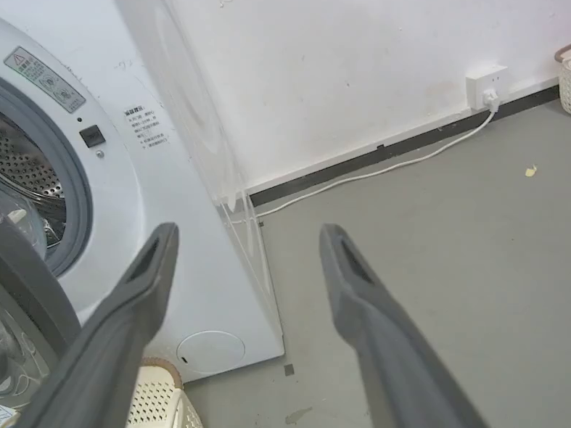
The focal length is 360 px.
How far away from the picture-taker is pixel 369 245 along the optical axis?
820mm

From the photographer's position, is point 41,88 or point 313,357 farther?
point 313,357

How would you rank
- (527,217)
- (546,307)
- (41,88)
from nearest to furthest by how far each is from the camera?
(41,88)
(546,307)
(527,217)

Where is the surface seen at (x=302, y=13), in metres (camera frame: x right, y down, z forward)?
(0.037, -0.465, 0.830)

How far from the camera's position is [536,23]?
949mm

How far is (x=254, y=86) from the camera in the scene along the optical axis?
0.895 metres

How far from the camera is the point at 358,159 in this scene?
1.042 meters

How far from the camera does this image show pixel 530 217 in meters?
0.756

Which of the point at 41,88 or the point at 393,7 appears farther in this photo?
the point at 393,7

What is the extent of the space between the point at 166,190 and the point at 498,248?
0.626 m

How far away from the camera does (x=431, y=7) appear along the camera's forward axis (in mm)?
882

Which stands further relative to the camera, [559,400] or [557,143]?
[557,143]

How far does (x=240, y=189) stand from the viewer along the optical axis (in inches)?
32.24

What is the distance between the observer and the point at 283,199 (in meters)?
1.058

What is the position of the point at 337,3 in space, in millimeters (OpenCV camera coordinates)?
(118, -485, 836)

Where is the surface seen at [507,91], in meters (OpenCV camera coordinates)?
(0.582, -0.326, 1.007)

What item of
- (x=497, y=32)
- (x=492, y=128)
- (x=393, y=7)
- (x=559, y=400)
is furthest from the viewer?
(x=492, y=128)

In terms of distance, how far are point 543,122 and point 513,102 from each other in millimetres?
94

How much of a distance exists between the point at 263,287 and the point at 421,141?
2.251ft

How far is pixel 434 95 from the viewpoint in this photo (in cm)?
99.4

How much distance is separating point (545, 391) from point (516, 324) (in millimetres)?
107

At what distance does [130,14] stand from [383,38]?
71.4 centimetres

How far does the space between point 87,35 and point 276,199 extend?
0.777 m
